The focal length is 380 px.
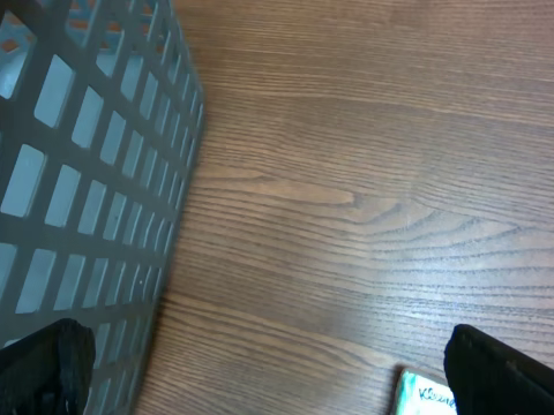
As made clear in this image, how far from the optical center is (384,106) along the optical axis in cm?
34.4

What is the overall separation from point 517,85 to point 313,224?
215mm

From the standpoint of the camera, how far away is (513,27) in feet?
1.13

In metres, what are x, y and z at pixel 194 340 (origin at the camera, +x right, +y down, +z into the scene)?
(-0.071, 0.114, 0.319)

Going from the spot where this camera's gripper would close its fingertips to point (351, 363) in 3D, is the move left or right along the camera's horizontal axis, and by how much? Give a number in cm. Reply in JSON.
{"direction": "right", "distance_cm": 6.3}

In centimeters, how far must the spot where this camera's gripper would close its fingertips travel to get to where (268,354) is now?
23.1

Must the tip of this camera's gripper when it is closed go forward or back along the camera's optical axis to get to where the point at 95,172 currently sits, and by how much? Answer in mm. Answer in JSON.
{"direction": "forward", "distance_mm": 93}

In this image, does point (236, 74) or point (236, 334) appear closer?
point (236, 334)

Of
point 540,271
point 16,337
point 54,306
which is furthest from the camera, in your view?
point 540,271

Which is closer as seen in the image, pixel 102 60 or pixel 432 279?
pixel 102 60

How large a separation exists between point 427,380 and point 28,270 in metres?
0.26

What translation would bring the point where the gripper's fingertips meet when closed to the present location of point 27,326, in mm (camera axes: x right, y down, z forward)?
(-101, 16, 58)

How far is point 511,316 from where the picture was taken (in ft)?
0.96

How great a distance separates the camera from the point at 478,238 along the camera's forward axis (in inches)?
12.12

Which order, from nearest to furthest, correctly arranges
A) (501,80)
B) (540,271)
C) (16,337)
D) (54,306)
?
(16,337)
(54,306)
(540,271)
(501,80)

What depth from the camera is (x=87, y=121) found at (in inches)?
6.86

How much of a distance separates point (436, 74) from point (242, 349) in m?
0.30

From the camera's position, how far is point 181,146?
30.7cm

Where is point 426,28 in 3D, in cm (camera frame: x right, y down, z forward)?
(14.0, -16.9, 35.6)

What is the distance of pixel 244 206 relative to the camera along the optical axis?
13.37 inches

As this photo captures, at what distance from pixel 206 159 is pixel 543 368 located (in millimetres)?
317

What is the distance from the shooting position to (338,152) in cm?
34.0

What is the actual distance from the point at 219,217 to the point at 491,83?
10.57 inches

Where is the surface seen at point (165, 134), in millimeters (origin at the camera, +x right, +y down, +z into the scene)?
(-81, -53, 270)

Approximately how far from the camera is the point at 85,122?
0.17 metres

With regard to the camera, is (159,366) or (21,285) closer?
(21,285)

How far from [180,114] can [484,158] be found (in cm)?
25.4
